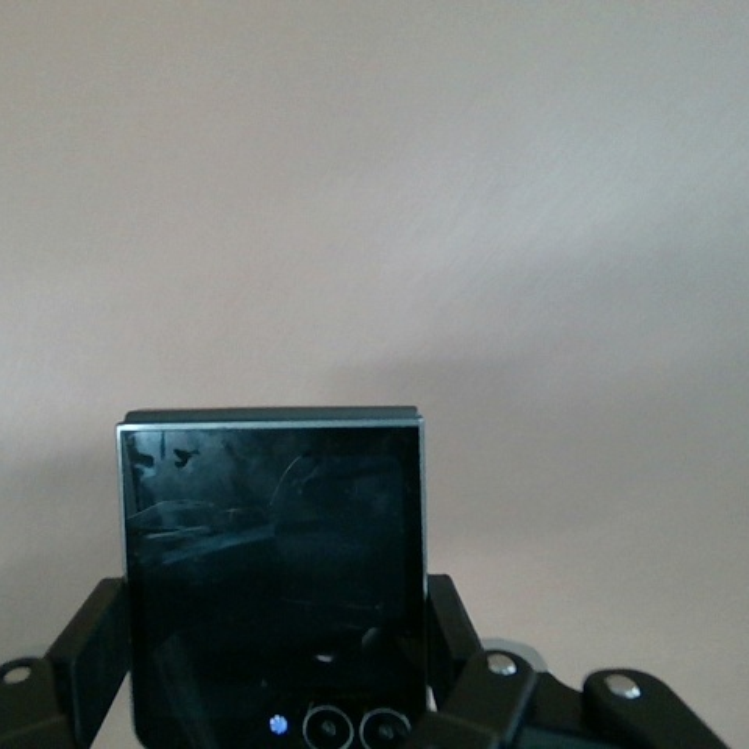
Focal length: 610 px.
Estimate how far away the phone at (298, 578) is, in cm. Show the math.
True size ≈ 6.9 cm
Opposite edges: (128, 581), (425, 577)
Size in the image = √((425 − 128)² + (581 − 577)²) = 297 px
Depth = focal length × true size ÷ size in the image = 610 × 6.9 ÷ 297 = 14.2 cm
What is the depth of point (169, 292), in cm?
25.6
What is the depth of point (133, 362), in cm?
25.7
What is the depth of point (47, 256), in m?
0.25
